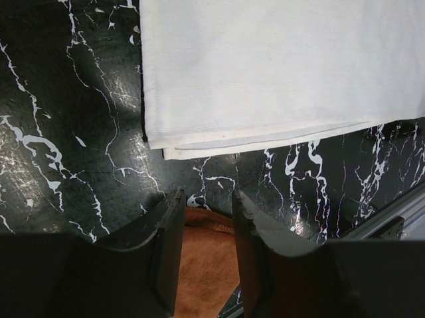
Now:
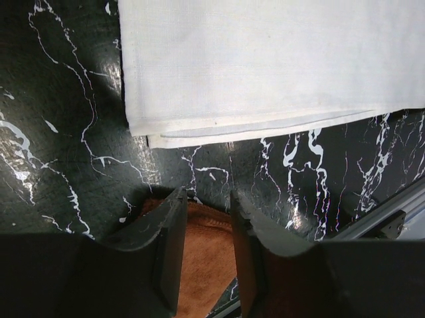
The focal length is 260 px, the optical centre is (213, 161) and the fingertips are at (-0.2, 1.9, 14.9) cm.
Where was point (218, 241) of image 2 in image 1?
[226, 245]
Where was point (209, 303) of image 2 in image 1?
[217, 306]
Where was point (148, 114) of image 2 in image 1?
[164, 129]
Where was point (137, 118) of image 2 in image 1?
[155, 133]
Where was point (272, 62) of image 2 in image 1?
[274, 81]
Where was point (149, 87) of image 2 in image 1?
[165, 105]
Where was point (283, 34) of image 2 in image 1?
[283, 56]
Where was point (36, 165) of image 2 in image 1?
[66, 176]
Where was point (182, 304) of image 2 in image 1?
[192, 306]
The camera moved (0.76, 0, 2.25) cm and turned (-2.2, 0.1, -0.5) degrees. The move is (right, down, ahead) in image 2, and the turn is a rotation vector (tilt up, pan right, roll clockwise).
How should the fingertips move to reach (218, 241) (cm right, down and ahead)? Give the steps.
Same point in image 1: (226, 245)
Lens distortion: small
With the camera's turn undone = (226, 245) rotated by (2.2, -0.1, 0.5) degrees = (225, 234)
Shift in x = 225 - 218 = 7 px, too small to triangulate
Depth by eye: about 25.1 cm
Right of the camera = (x - centre x) * depth / focal length = (218 - 213) * 25.1 / 260 = 0.5 cm
Down from the camera = (y - centre y) * depth / focal length = (241 - 161) * 25.1 / 260 = 7.7 cm
From the fingertips = (right, down, depth) - fingertips = (0.5, 7.7, 25.1) - (-0.2, 1.9, 14.9) = (0.7, 5.8, 10.2) cm
Would the fingertips close on that exact spot? no
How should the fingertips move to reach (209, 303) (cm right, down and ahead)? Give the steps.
Same point in image 1: (217, 306)
Lens distortion: small
With the camera's turn undone = (217, 306) rotated by (2.2, -0.1, 0.5) degrees = (215, 293)
Shift in y = 293 - 303 = -10 px
Pixels from centre = 293 - 161 = 132 px
Depth = (focal length * move down - pixels from centre * move ahead) / shift = (260 * 0 - 132 * 2.25) / (-10) = (0 - 297) / (-10) = -297 / (-10) = 29.7 cm
Right of the camera: about -0.5 cm
Down from the camera: about 16.5 cm
From the fingertips = (right, down, depth) - fingertips = (-0.5, 16.5, 29.7) - (-0.2, 1.9, 14.9) = (-0.3, 14.6, 14.8) cm
Would the fingertips close on that exact spot? no
